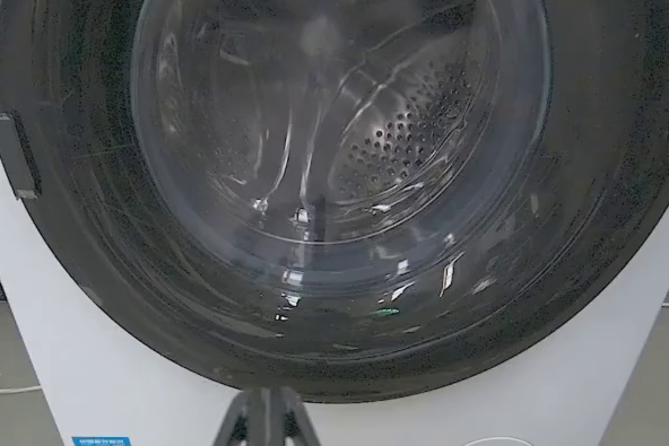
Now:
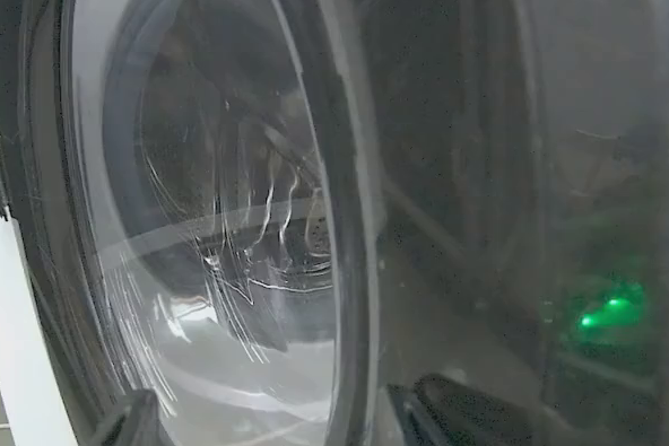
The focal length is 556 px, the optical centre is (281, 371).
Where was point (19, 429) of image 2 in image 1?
[53, 399]
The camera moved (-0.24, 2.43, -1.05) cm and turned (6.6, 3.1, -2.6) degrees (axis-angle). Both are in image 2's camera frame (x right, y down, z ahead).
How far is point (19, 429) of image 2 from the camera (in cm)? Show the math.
Match in image 1: (53, 399)
Lens distortion: small
Corrected for the turn = (53, 399) rotated by (-6.6, -3.1, 2.6) degrees = (12, 454)
Parallax in y = 454 − 429 = 25 px
Pixels from centre = 454 − 371 = 83 px
Depth = (focal length × move down − pixels from centre × move ahead) ÷ parallax = (556 × 2.43 − 83 × (-1.05)) ÷ 25 = (1351.08 − (-87.15)) ÷ 25 = 1438.23 ÷ 25 = 57.5 cm
